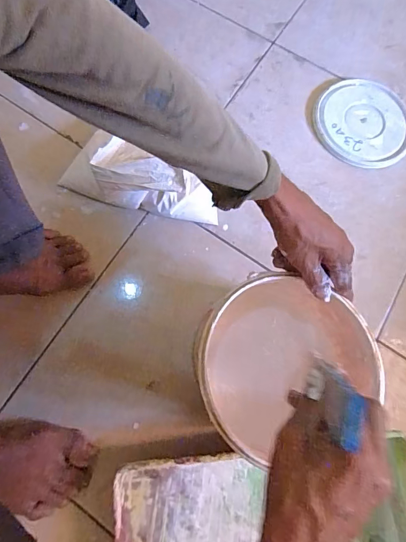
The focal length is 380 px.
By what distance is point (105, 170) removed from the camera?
51.2cm

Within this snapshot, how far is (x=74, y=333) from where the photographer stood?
1.878 ft

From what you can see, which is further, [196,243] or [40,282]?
[196,243]

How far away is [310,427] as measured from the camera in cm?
31.3

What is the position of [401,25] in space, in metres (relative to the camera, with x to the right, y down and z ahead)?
(0.418, -0.526, 0.726)

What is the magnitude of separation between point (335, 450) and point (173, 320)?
328mm

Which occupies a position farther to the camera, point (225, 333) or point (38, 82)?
point (225, 333)

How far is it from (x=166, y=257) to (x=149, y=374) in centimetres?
17.0

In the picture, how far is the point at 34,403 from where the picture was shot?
1.812ft

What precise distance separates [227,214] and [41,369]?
35.9 cm

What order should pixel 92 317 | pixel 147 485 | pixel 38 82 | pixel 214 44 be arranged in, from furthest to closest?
pixel 214 44
pixel 92 317
pixel 147 485
pixel 38 82

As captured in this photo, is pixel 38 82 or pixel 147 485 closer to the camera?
pixel 38 82

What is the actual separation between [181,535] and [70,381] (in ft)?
0.74

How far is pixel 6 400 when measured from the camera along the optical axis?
0.55 meters

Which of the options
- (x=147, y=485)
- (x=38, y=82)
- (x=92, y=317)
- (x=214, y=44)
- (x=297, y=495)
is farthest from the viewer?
(x=214, y=44)

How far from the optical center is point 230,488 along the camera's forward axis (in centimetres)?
54.0

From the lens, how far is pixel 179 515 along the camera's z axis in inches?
20.68

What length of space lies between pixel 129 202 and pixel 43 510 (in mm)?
406

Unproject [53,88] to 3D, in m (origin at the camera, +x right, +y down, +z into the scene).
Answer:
(-0.105, -0.128, 0.233)

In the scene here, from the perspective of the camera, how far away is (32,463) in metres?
0.53

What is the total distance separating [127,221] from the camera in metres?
0.61

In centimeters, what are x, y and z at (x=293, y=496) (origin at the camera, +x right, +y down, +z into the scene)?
(5.6, 13.9, 29.0)

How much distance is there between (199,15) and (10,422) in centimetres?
78.0
